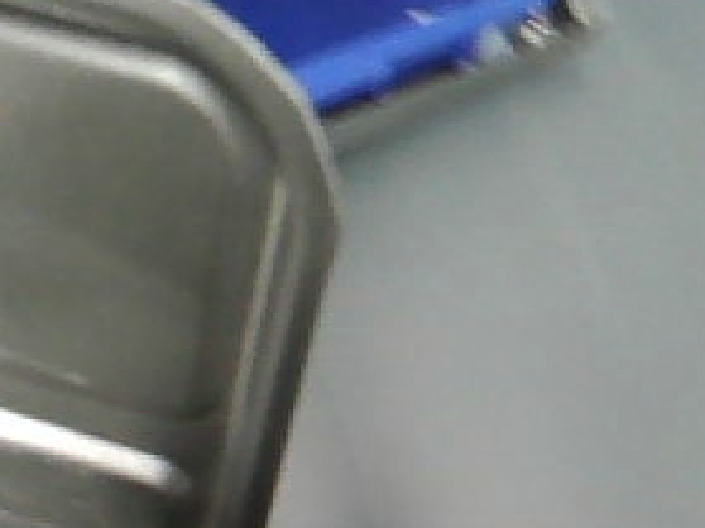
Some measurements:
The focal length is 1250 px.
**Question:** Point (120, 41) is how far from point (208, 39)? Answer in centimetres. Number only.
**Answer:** 0.9

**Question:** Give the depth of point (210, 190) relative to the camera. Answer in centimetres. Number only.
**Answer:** 11.8

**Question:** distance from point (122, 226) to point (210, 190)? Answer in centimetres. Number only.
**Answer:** 0.9

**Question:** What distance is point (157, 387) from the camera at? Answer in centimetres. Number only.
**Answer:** 12.8

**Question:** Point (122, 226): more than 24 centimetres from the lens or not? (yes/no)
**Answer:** No

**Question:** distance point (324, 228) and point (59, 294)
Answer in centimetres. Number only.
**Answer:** 2.8

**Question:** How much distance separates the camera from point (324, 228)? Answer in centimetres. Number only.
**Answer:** 11.8

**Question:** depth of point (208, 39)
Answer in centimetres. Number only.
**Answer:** 11.1

